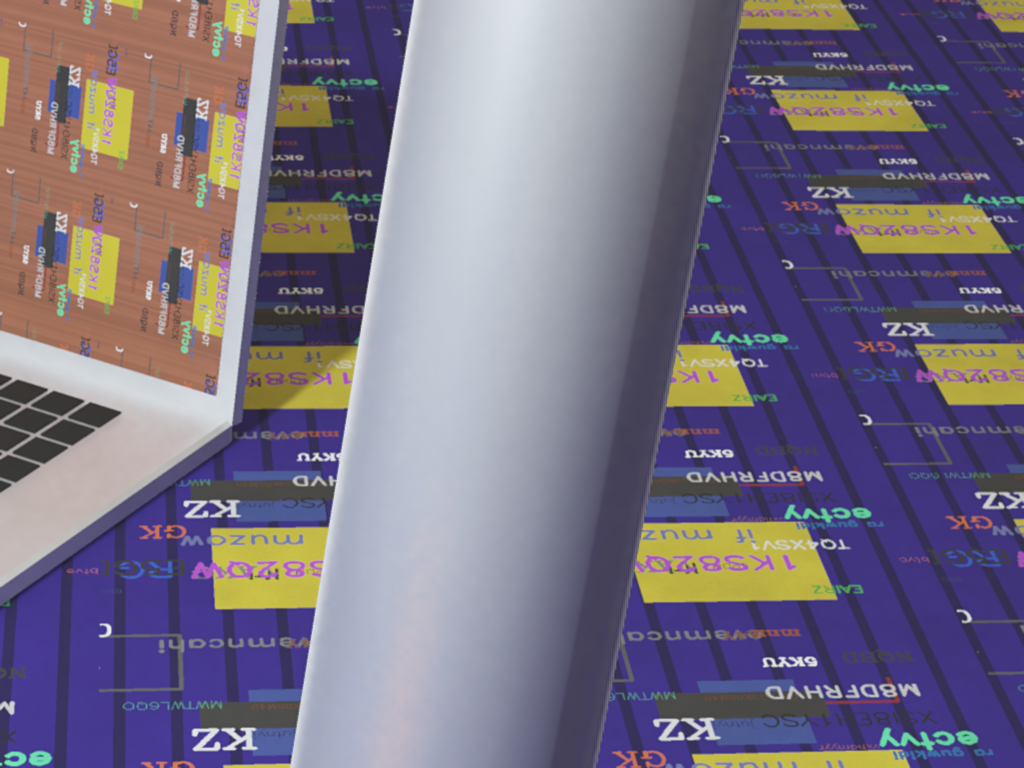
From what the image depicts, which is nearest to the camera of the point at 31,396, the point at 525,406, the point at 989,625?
the point at 525,406

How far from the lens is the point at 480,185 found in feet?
1.863

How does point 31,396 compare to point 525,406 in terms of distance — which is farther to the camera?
point 31,396

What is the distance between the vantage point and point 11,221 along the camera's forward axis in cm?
121.7

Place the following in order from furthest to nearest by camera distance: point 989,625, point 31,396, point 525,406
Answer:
point 31,396, point 989,625, point 525,406

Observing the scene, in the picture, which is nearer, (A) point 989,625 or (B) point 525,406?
(B) point 525,406

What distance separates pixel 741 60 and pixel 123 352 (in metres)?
0.571

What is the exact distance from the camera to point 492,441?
57.9cm

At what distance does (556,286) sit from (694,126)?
0.143 ft

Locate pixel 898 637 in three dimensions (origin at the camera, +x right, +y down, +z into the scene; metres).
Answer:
(0.149, 0.098, 1.084)

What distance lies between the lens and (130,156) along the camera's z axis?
1.182 m

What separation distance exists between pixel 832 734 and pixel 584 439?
1.523ft

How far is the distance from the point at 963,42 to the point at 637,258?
1174 mm

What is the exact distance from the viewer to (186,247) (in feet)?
3.867

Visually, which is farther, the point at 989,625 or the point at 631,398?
the point at 989,625

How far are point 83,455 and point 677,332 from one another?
23.32 inches

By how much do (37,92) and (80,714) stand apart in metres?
0.312

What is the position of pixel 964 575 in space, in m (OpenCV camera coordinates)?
(0.182, 0.077, 1.130)

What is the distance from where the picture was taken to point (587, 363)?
57.7 centimetres

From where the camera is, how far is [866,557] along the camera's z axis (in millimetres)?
1138

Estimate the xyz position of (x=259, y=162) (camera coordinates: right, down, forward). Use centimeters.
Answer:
(-10.4, -9.1, 115.4)

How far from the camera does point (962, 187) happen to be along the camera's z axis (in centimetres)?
149.9

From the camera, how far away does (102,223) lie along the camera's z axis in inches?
47.08
